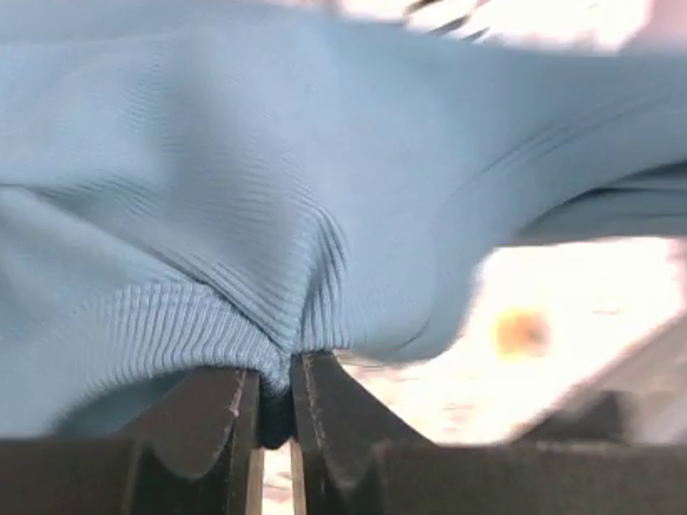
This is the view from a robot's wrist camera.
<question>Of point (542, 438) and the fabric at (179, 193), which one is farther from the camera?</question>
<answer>Point (542, 438).</answer>
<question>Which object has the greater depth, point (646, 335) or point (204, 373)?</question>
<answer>Point (646, 335).</answer>
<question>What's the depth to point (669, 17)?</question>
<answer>0.580 m.</answer>
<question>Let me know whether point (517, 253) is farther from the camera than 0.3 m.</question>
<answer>Yes.</answer>
